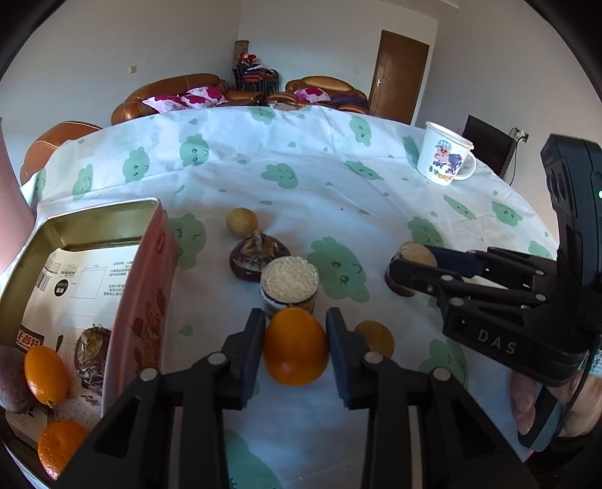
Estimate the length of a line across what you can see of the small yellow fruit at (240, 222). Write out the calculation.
True size ~ 2.4 cm
Edges: (231, 231), (252, 211)
Apparent size = sqrt((252 - 231)**2 + (231 - 211)**2) = 29 px
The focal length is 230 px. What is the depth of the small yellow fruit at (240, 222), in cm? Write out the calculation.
Depth = focal length * true size / apparent size = 230 * 2.4 / 29 = 19.0 cm
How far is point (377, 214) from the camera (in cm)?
23.2
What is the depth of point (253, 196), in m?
0.230
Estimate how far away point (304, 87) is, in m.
2.991
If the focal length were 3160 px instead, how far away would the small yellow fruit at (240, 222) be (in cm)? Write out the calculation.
Depth = focal length * true size / apparent size = 3160 * 2.4 / 29 = 261.5 cm
